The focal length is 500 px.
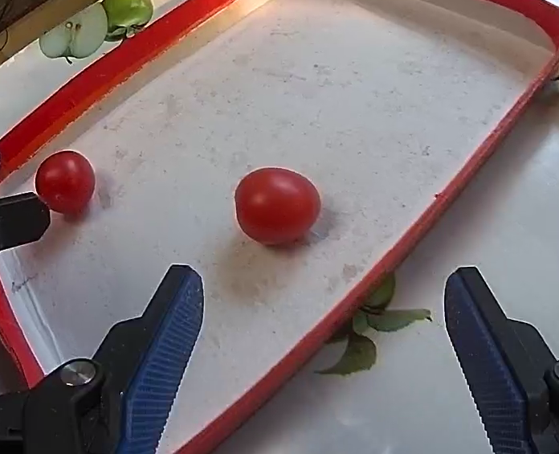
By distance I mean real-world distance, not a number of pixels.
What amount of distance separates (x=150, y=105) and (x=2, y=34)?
1573 mm

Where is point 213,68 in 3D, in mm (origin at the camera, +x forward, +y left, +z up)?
(286, 41, 94)

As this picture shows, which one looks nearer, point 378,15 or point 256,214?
point 256,214

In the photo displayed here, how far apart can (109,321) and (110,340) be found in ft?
0.407

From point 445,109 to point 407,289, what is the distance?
0.097 m

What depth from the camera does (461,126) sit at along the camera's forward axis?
221 mm

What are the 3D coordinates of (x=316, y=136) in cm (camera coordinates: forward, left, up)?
(23.7, -1.8, 4.4)

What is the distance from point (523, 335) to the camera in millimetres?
87

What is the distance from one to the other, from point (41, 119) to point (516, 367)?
27.0 centimetres

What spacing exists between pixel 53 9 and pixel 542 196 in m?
1.763

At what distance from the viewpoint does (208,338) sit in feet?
0.637

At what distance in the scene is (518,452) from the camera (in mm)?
71

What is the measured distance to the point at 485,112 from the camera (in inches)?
8.71

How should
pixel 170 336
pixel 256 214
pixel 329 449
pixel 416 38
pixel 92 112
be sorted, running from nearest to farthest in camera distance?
pixel 170 336 < pixel 329 449 < pixel 256 214 < pixel 416 38 < pixel 92 112

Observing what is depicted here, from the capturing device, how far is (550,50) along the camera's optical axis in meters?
0.229

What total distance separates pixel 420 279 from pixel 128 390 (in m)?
0.136

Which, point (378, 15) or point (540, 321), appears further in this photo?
point (378, 15)

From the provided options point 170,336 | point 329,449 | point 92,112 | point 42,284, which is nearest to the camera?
point 170,336

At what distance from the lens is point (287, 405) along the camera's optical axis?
0.175m

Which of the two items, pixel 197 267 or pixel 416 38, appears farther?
pixel 416 38

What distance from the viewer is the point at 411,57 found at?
0.252m

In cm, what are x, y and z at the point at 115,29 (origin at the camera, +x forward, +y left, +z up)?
(33.3, 12.6, 14.2)

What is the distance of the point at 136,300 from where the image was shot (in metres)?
0.210
